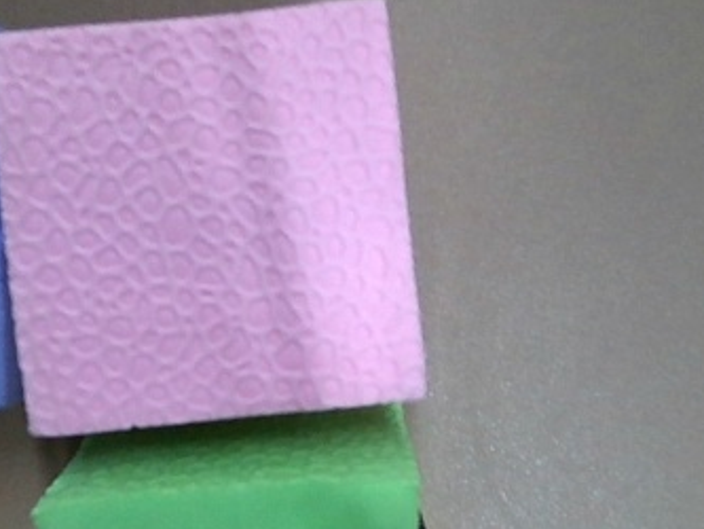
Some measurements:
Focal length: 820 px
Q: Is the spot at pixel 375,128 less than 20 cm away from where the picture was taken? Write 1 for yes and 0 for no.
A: 1
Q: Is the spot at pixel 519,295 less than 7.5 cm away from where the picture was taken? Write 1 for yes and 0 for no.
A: 0
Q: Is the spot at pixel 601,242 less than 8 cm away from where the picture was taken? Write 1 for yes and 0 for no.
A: 0
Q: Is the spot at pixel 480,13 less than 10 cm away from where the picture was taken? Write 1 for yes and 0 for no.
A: 0
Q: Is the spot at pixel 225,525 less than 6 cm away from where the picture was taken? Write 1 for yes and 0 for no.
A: 0
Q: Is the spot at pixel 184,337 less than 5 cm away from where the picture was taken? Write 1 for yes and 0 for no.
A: 0
